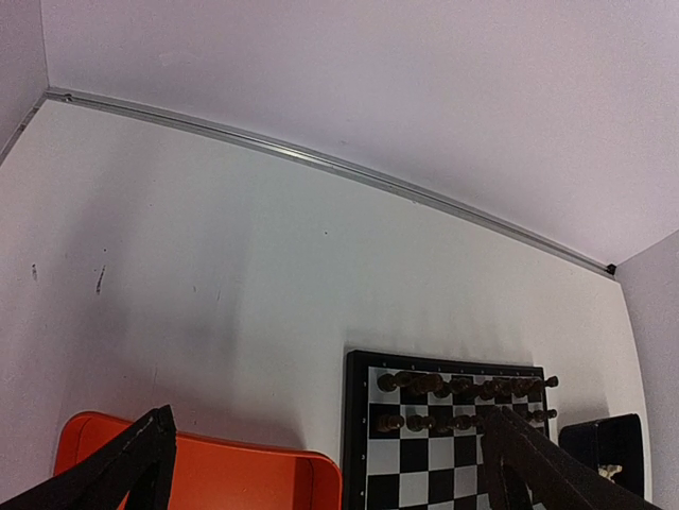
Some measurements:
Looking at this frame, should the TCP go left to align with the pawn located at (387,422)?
No

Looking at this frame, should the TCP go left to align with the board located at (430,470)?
No

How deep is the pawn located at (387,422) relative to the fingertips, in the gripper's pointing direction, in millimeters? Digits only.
123

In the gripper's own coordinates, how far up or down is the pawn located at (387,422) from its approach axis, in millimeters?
down: 156

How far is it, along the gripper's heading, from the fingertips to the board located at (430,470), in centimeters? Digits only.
10.5

